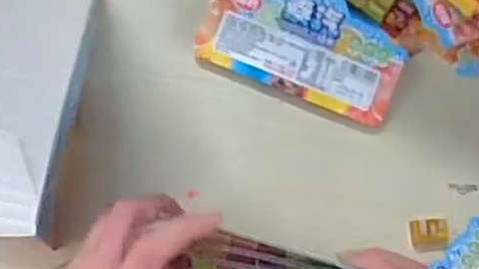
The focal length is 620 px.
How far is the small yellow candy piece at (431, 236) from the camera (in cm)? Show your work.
Edge pixels: (408, 234), (449, 234)
True span ≈ 3.0 cm
Span in the image = 449 − 408 = 41 px
Depth = focal length × true span ÷ span in the image = 620 × 3.0 ÷ 41 = 45.4 cm
